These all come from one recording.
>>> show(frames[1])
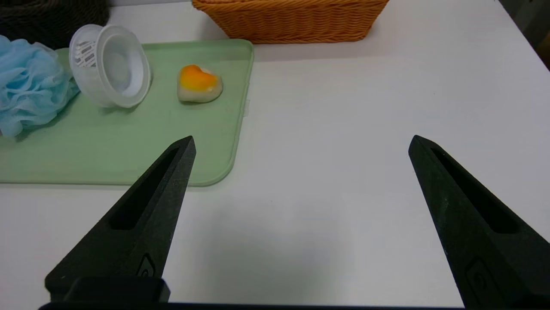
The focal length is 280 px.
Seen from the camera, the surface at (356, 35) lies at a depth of 42.4 cm.
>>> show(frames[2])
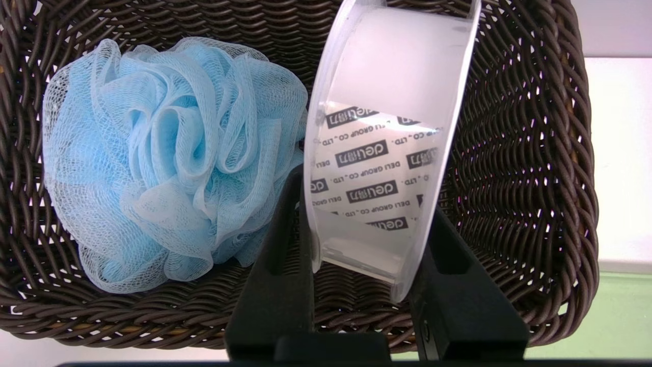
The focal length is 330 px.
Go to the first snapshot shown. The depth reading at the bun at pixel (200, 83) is 36.1 cm.
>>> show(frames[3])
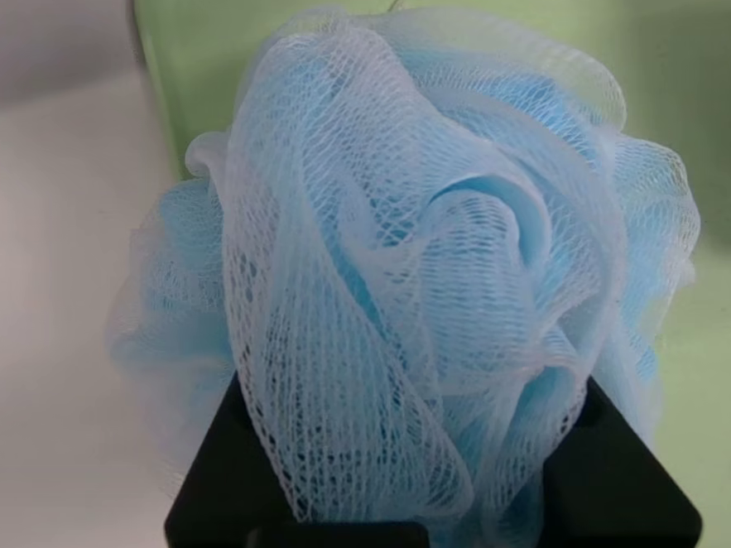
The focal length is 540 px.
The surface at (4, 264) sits 17.9 cm from the camera.
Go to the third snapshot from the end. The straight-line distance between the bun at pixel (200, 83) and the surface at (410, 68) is 29.1 cm.
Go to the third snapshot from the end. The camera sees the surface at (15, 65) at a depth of 34.7 cm.
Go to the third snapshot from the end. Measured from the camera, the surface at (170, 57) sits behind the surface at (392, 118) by 11.5 cm.
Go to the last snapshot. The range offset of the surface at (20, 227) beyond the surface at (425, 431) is 8.0 cm.
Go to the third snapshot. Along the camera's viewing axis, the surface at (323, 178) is 10.8 cm out.
